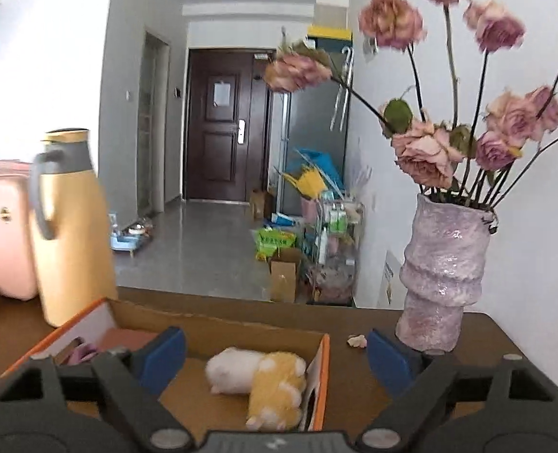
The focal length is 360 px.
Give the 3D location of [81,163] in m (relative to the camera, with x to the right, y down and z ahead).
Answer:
(-0.294, -0.098, 0.475)

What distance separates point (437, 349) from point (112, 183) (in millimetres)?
2996

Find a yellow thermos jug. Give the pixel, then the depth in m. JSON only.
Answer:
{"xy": [70, 233], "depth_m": 0.461}

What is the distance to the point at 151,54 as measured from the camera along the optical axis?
3.429 meters

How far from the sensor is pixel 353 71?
8.935ft

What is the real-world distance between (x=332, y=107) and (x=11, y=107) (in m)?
2.839

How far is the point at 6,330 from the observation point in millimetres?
452

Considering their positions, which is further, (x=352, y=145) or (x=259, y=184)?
(x=259, y=184)

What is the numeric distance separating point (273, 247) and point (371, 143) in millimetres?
1163

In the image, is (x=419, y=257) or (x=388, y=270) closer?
(x=419, y=257)

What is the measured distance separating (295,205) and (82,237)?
8.777 ft

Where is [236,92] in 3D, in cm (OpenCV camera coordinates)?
(-54.7, -176.3, 447.6)

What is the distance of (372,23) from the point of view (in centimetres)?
33.6

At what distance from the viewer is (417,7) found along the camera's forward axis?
3.849 feet

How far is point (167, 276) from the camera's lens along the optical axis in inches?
100.88

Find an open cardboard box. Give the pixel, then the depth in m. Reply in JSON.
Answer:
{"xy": [199, 327], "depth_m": 0.462}

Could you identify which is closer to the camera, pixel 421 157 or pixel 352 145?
pixel 421 157

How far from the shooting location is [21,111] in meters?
2.433

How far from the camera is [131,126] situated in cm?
313.7
